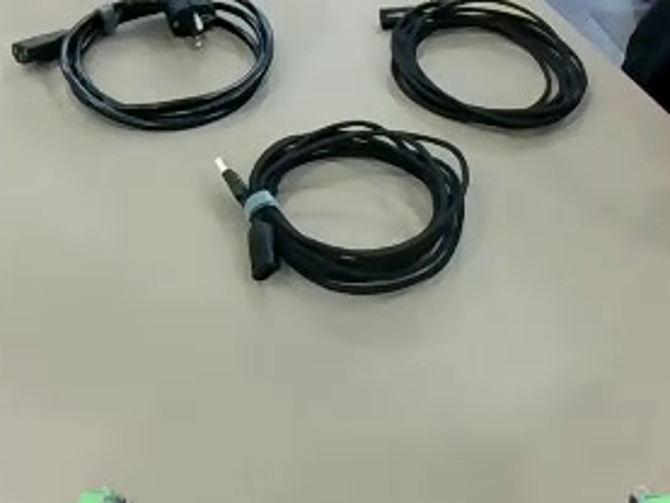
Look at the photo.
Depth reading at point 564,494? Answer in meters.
0.420 m
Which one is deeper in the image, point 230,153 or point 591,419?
point 230,153
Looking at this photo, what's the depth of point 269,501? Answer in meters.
0.407 m
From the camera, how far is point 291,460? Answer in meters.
0.424 m
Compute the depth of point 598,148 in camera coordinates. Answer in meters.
0.611 m
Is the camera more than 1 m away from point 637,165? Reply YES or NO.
NO
